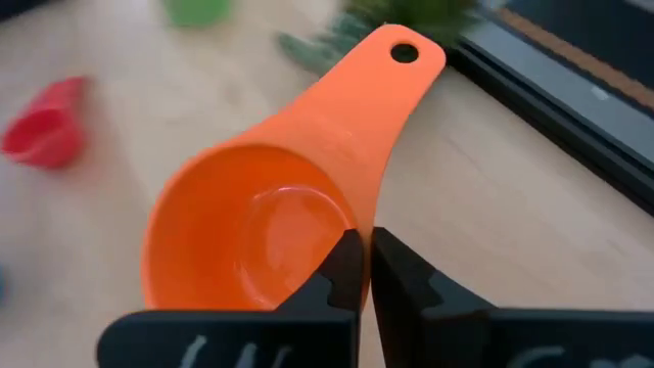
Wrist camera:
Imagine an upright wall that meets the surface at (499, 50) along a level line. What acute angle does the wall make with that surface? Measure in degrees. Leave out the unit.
75
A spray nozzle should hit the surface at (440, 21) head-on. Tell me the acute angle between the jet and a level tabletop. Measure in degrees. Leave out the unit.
33
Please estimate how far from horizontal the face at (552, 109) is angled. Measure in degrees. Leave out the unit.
8
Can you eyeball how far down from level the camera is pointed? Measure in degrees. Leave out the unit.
61
